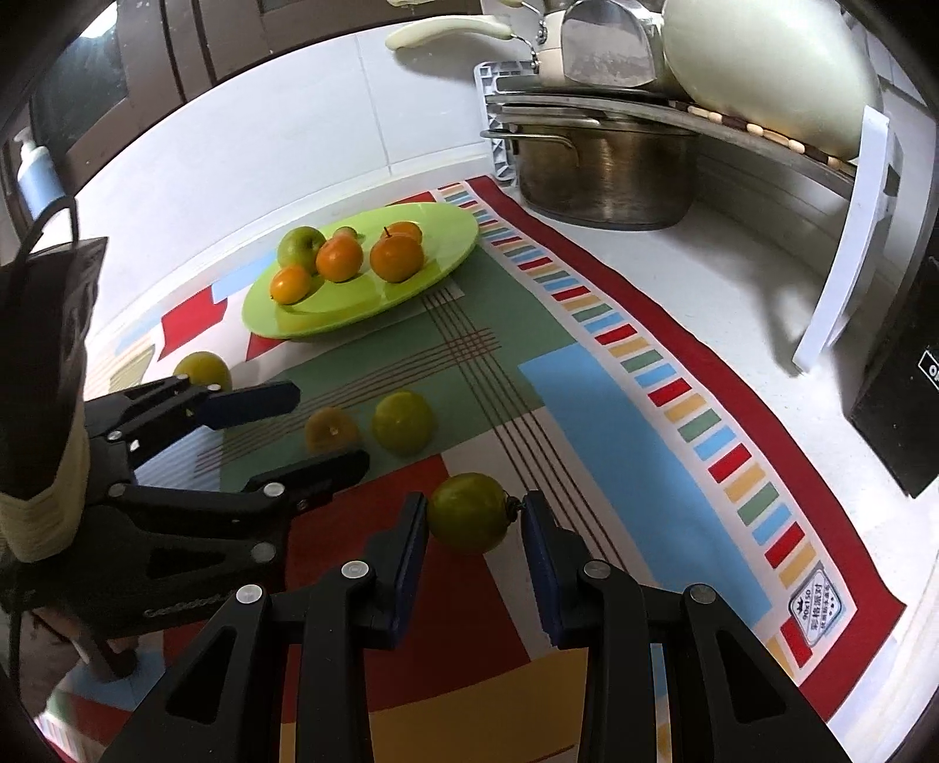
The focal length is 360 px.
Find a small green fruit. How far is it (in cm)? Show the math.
Position in the image: (467, 512)
Endpoints: (436, 488), (504, 537)
Apparent size = sqrt((504 - 436)^2 + (537 - 488)^2) = 84 px
Actual size ≈ 2.7 cm
Distance from the camera = focal length * actual size / apparent size = 360 * 2.7 / 84 = 11.6 cm
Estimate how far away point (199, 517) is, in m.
0.09
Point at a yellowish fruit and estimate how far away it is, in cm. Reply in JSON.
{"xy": [330, 428], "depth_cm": 15.6}
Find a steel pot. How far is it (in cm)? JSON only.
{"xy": [604, 170], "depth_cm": 24.5}
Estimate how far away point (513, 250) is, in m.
0.28
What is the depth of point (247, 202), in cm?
31.0
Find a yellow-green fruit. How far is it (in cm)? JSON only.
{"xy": [404, 422], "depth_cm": 15.6}
